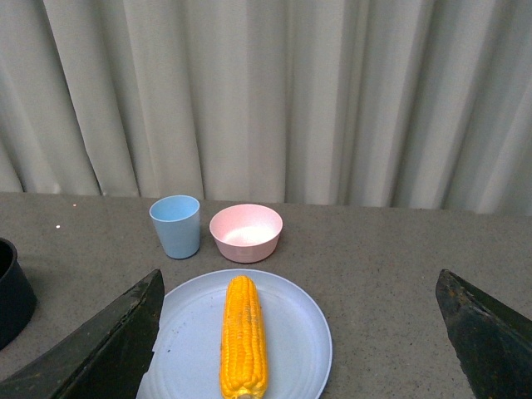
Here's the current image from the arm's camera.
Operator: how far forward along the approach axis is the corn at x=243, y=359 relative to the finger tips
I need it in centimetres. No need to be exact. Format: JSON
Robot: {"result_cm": 13}
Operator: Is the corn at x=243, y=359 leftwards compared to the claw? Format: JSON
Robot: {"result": true}
